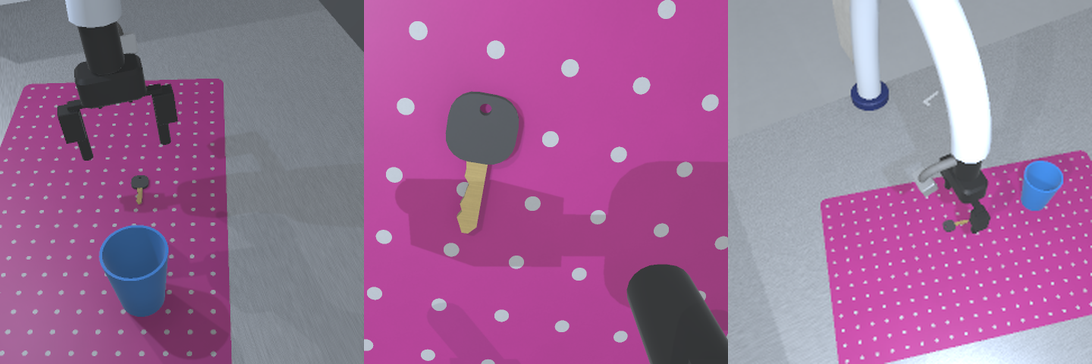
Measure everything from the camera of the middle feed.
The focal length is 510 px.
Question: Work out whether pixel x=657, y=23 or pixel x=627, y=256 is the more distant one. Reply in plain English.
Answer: It's pixel x=627, y=256.

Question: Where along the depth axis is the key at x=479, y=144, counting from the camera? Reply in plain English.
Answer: Depth: 17.0 centimeters.

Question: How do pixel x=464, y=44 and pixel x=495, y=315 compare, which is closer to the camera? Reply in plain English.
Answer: Pixel x=464, y=44 is closer to the camera.

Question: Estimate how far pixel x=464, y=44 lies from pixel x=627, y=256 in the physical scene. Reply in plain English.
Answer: approx 9.8 centimeters

